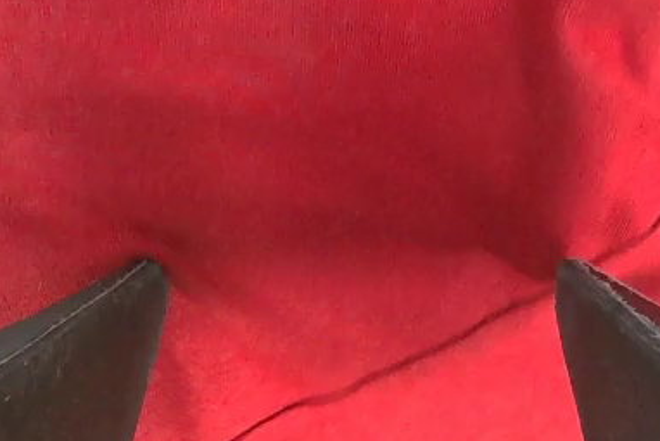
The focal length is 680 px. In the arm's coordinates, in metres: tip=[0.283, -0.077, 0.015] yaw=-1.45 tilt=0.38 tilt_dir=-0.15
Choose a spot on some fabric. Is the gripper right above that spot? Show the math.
Fabric: pixel (317, 26)
Spot straight below the gripper: (357, 270)
Offset right in the picture ~ -0.007 m
Offset up in the picture ~ 0.054 m
Picture right, in the arm's axes = (cos(yaw), sin(yaw)) = (cos(-1.45), sin(-1.45)) = (0.121, -0.993)
Picture up, in the arm's axes = (-sin(yaw), cos(yaw)) = (0.993, 0.121)
Move = offset right * picture right + offset up * picture up = -0.007 * (0.121, -0.993) + 0.054 * (0.993, 0.121) = (0.053, 0.013) m
New position = tip + move = (0.283, -0.077) + (0.053, 0.013) = (0.336, -0.064) m
Length of the move = sqrt(0.053**2 + 0.013**2) = 0.055 m
Lined up (within 0.02 m)? 0.055 >= 0.02, so no
